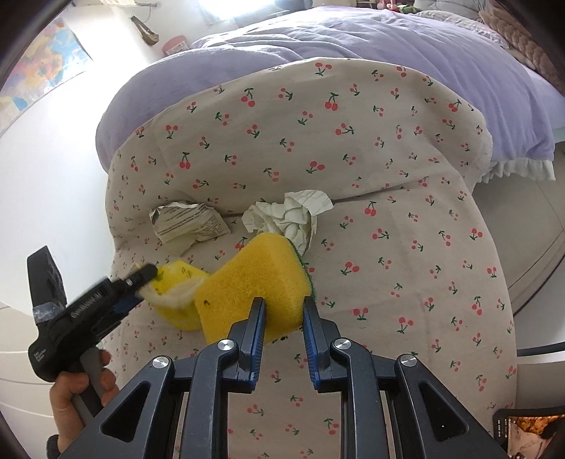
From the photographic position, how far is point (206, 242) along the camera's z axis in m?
0.272

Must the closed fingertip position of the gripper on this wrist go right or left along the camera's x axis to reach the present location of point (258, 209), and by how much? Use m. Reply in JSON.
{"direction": "left", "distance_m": 0.028}

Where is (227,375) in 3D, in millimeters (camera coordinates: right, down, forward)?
(-20, 44, 65)

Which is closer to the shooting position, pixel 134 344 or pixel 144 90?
pixel 144 90

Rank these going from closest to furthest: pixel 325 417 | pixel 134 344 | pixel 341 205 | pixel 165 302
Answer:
pixel 325 417
pixel 165 302
pixel 341 205
pixel 134 344

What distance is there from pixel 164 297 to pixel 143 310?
11.5 cm

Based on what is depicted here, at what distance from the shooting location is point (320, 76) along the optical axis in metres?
0.144

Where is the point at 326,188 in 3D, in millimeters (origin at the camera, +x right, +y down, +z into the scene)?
(43, -61, 213)

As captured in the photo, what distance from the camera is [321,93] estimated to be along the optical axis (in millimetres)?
156

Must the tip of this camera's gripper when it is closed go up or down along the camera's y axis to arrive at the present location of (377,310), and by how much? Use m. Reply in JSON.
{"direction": "down", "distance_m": 0.020}

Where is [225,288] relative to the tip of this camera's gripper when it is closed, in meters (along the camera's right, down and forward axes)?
(-0.038, -0.011, 0.005)

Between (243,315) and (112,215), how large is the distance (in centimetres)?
28.3

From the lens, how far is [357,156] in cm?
19.2

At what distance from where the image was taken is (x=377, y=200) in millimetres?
214

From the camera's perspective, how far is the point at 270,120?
0.168 meters

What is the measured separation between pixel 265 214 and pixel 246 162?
0.177 ft

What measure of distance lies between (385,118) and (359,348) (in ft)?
0.681

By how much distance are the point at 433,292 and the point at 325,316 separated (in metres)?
0.106

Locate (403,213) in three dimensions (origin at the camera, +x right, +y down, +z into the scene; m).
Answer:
(0.126, -0.037, 0.203)

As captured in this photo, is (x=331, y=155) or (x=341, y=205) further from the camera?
(x=341, y=205)

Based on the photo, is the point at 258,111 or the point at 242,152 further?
the point at 242,152

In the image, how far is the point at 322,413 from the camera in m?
0.153

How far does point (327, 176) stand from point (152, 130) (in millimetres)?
187

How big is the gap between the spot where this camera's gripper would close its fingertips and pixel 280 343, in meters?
0.084

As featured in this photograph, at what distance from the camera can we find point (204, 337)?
219mm

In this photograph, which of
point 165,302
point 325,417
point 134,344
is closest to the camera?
point 325,417

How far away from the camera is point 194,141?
176 mm
